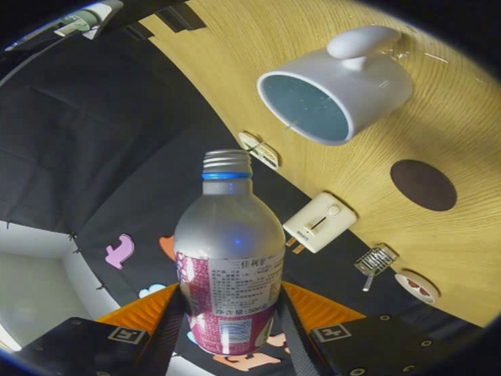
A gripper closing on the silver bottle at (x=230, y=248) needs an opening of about 5.6 centimeters.
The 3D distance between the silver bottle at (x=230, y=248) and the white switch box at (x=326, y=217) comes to 39.1 centimeters.
